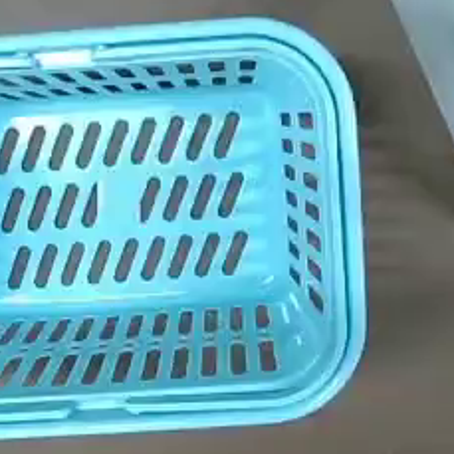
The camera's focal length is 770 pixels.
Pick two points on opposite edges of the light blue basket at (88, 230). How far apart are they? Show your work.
True span ≈ 22.9 cm
Edge pixels: (65, 34), (93, 431)
Span in pixels = √((93 − 65)² + (431 − 34)²) = 398 px
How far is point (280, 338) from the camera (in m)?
0.525
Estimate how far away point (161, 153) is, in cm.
61.0
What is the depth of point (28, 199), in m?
0.617
